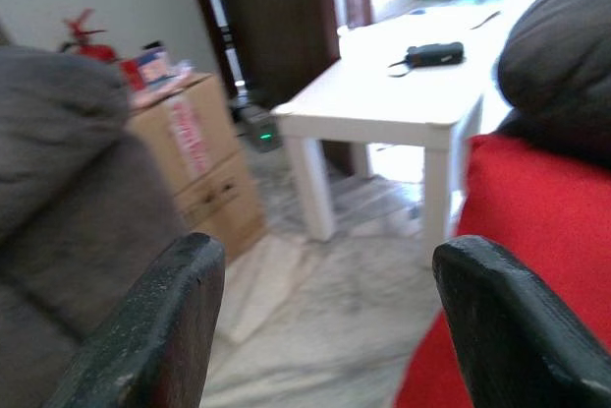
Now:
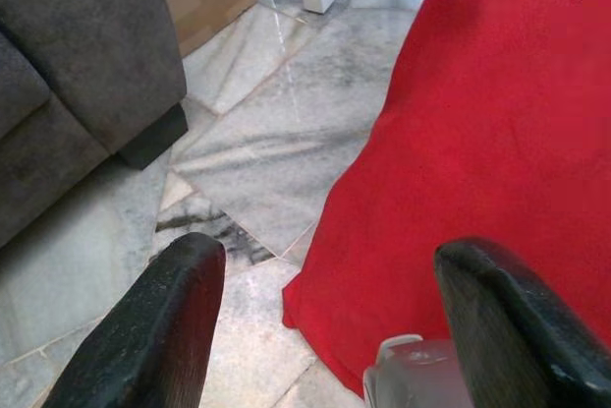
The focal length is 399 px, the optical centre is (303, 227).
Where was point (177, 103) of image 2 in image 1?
hidden
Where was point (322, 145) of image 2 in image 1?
[337, 378]
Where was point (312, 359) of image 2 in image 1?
out of view
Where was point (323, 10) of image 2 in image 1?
[326, 239]
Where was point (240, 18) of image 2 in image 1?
[253, 247]
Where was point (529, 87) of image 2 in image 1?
out of view
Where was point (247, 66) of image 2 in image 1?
[261, 293]
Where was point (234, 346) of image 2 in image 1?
out of view
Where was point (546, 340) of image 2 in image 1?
on the gripper
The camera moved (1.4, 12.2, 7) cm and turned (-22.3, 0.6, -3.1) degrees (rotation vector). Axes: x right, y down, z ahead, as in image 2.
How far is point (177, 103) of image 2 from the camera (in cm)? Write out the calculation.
Match in image 1: hidden, so can't triangulate
Depth by eye ~ 68.3 cm
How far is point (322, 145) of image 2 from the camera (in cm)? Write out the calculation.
Match in image 1: (337, 378)
Lens distortion: small
With the camera's turn undone = (337, 378) rotated by (22.3, -0.6, 3.1) degrees = (327, 217)
Shift in y = 217 - 145 = 72 px
Pixels from centre = 217 - 227 = -10 px
Depth = (focal length * move down - pixels from centre * move ahead) / shift = (399 * 12.2 - (-10) * 7) / 72 = (4867.8 - (-70)) / 72 = 4937.8 / 72 = 68.6 cm
